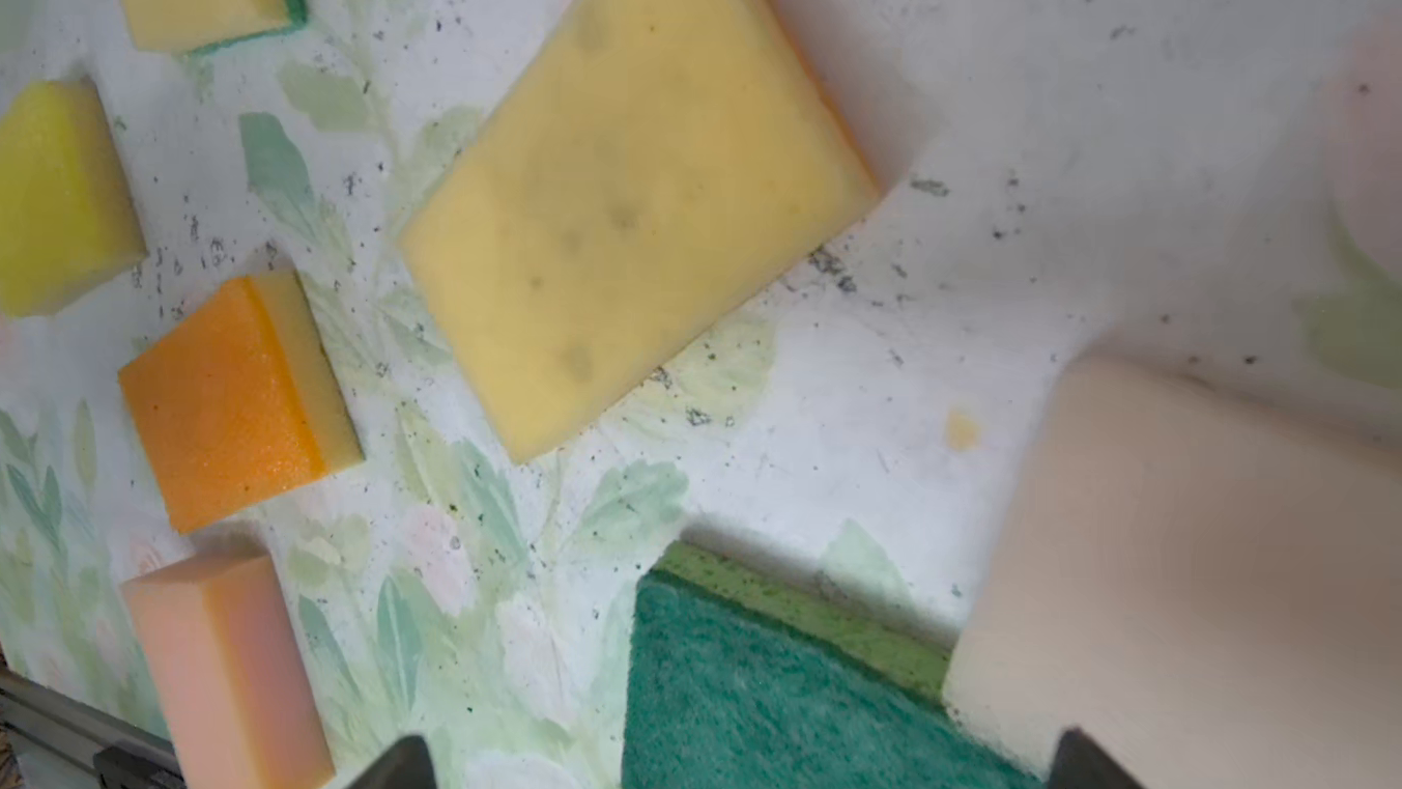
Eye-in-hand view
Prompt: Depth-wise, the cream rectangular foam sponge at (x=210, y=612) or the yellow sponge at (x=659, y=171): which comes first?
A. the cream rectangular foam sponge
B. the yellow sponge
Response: B

